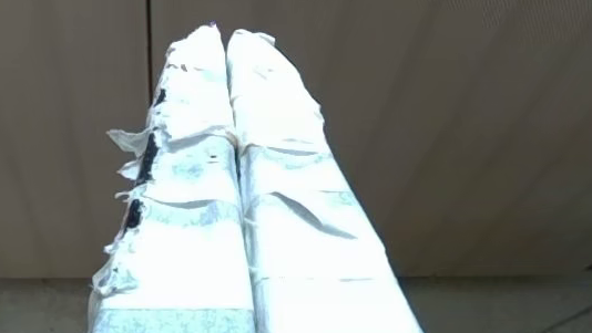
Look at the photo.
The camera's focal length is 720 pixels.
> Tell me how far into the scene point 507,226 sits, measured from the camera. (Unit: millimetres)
677 millimetres.
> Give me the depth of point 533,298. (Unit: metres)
0.845 metres.
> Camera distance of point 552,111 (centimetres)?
50.5 centimetres.
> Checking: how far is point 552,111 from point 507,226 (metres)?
0.193 metres.
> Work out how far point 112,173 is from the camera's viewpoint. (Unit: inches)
20.4 inches.
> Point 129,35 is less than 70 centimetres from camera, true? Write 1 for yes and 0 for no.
1
